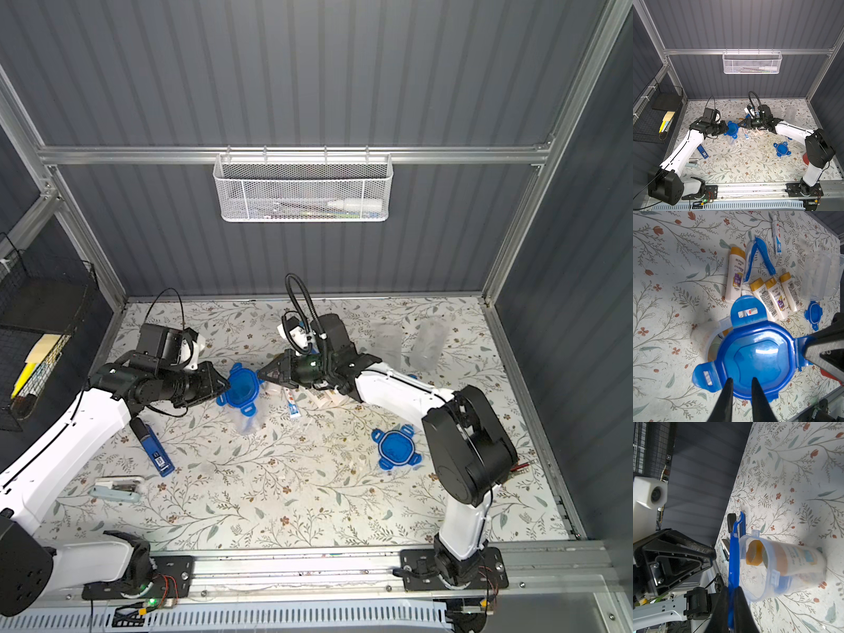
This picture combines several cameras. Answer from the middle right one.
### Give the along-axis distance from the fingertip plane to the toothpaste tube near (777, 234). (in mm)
351 millimetres

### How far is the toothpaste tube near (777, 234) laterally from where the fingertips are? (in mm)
109 millimetres right

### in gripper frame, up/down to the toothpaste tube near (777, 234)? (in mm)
133 millimetres up

